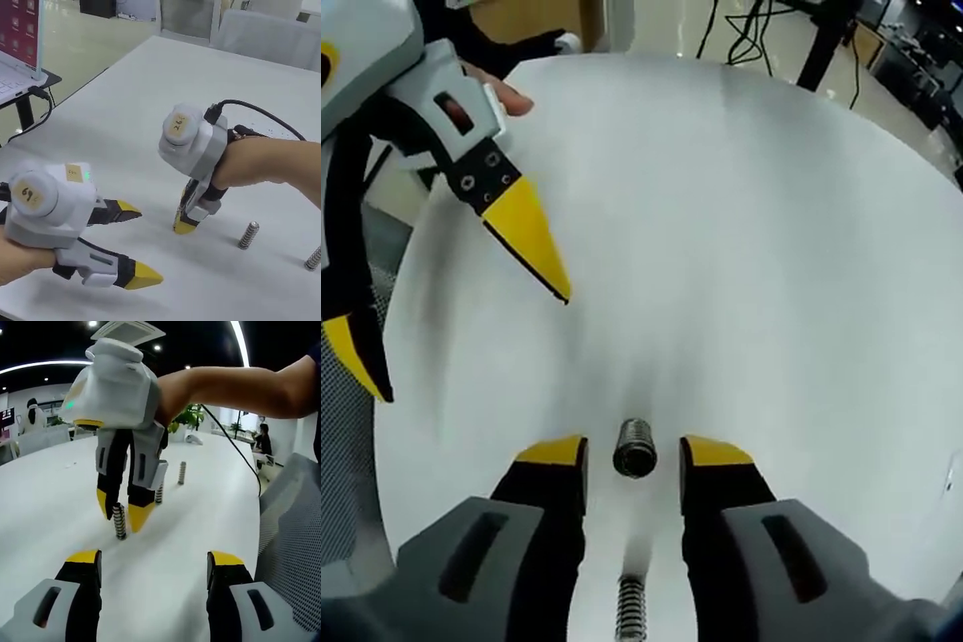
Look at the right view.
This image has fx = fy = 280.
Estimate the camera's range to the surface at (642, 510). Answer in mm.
approx. 133 mm
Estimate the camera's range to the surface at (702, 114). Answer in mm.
approx. 200 mm
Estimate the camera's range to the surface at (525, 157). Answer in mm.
approx. 184 mm
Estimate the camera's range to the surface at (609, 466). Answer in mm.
approx. 138 mm
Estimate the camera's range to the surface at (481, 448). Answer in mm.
approx. 136 mm
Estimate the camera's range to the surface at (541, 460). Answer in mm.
approx. 84 mm
